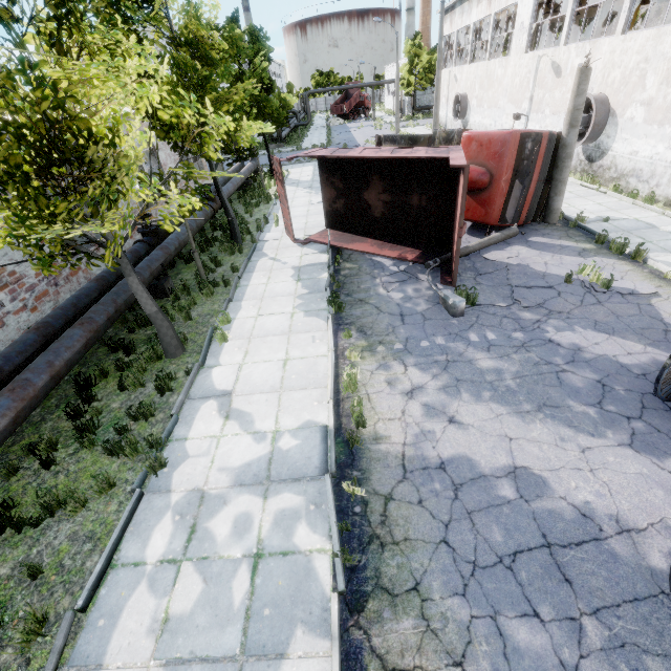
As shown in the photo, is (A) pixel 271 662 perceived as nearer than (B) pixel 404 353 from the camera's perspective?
Yes

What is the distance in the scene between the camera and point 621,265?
9.41 meters

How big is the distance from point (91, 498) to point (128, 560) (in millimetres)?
1422

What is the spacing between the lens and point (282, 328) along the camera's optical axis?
8.68 metres

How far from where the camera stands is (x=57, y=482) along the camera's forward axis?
5.64 meters

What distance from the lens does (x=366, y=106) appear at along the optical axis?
64.0 meters

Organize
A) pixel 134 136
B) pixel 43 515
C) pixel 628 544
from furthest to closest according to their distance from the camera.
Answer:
pixel 134 136
pixel 43 515
pixel 628 544

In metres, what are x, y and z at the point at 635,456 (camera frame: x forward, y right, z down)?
(4.94, 4.42, 1.78)

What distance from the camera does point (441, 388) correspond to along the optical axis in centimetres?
643

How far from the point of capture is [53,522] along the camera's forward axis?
508 cm

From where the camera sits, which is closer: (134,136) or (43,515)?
(43,515)

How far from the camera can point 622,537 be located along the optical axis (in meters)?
4.13

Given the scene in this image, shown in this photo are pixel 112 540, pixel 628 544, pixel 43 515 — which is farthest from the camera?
pixel 43 515

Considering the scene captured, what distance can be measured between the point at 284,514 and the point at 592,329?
7.35 meters

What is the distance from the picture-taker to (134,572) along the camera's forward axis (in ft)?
14.4

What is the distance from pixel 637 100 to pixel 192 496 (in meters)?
20.1

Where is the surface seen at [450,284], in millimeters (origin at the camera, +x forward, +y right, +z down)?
(9352, 3200, -1417)

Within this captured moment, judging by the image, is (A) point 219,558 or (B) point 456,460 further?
(B) point 456,460

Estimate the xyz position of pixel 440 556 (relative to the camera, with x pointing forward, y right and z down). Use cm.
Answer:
(418, 131, 275)

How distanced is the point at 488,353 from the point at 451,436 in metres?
2.38

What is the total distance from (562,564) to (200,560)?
4.50 m

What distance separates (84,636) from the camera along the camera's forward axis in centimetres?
391

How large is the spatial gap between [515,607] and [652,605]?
56.0 inches
